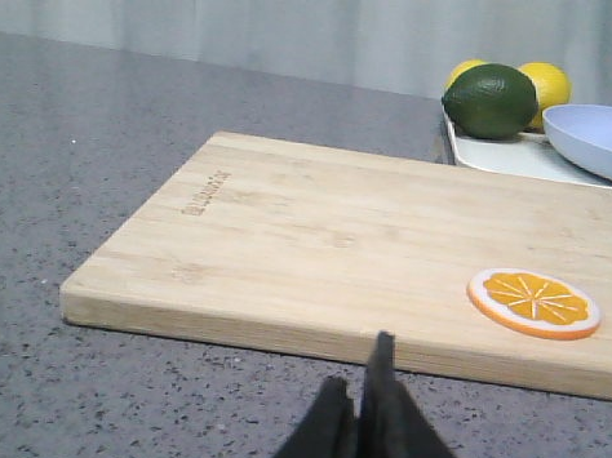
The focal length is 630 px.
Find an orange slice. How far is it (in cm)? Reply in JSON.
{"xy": [536, 303], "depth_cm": 28.0}
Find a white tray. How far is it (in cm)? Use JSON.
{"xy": [527, 155], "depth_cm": 57.4}
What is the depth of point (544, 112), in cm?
58.4
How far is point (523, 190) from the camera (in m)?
0.43
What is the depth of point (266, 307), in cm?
25.4
